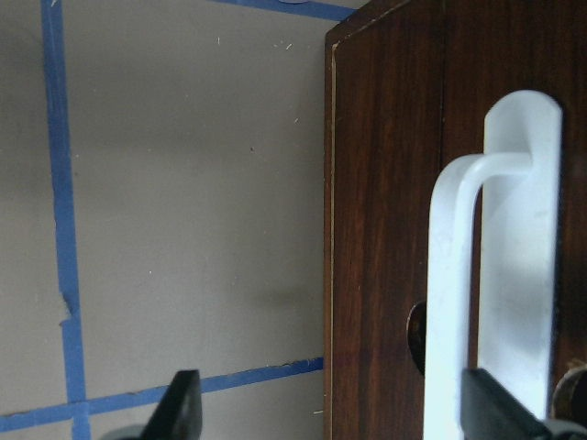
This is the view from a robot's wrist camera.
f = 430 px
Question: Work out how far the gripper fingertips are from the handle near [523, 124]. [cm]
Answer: Roughly 11.3 centimeters.

